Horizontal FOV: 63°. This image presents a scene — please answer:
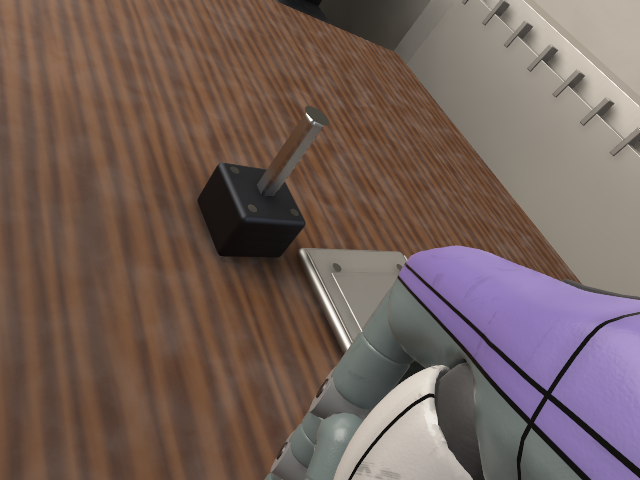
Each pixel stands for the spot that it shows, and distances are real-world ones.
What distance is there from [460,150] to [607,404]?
115.9 centimetres

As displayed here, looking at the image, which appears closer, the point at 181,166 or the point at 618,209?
the point at 181,166

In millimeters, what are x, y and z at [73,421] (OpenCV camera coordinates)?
(-162, 120, 345)

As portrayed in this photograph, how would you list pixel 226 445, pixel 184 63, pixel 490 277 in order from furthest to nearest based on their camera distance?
1. pixel 184 63
2. pixel 226 445
3. pixel 490 277

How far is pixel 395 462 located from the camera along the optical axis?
85mm

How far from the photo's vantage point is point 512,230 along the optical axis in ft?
3.337

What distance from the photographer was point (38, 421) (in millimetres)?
333

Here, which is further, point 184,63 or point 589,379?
point 184,63

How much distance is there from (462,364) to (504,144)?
1.485 meters

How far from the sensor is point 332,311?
54.1cm

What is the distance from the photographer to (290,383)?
46.6cm

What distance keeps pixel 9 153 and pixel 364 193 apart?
1.529 ft

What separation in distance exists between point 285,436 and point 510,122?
1.264m

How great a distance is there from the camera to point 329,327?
1.781 feet

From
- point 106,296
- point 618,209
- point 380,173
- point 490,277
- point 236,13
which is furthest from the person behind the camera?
point 618,209

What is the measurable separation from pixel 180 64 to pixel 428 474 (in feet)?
2.419

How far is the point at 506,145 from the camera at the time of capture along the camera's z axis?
1.458 metres

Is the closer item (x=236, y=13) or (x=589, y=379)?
(x=589, y=379)

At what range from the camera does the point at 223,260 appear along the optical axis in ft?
1.710

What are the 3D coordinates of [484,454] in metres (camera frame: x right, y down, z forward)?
(0.023, 0.031, 0.074)

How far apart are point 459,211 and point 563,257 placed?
21.68 inches

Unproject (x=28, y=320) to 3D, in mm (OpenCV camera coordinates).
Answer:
(-208, 57, 372)

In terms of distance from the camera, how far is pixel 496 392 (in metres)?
0.074
